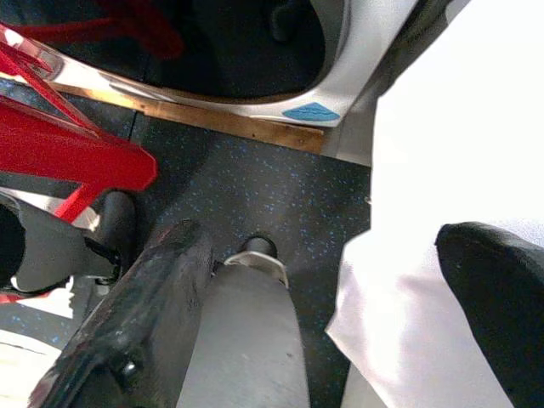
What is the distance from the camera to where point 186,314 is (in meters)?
0.071

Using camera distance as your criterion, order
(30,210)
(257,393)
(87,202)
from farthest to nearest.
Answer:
(87,202) → (30,210) → (257,393)

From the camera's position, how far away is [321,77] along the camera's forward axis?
414 millimetres

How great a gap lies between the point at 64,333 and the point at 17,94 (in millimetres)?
476

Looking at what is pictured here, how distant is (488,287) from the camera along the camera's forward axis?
77 millimetres

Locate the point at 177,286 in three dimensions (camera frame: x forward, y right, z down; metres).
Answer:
(0.066, -0.019, 0.017)

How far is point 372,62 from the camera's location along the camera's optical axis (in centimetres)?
40.9

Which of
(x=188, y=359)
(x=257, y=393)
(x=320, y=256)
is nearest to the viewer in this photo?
(x=188, y=359)

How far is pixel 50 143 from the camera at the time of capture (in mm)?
428

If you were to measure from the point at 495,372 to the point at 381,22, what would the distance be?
32.9 centimetres

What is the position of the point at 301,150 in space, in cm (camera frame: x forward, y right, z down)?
(69.9, 5.7, -10.1)

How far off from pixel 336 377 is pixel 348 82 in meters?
0.513

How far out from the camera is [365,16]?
0.317 meters

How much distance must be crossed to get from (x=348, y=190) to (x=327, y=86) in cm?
21.2

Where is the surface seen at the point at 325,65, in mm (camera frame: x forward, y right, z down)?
(377, 57, -148)

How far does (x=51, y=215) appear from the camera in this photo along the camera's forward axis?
38.2 cm

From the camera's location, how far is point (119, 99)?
72.2cm

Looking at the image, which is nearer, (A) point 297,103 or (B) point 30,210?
(B) point 30,210

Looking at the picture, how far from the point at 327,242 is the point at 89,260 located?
38.7 centimetres

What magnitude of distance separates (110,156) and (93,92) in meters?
0.302

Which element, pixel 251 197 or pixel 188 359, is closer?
pixel 188 359

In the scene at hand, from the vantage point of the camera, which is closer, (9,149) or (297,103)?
(9,149)

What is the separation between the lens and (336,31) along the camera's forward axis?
308 millimetres
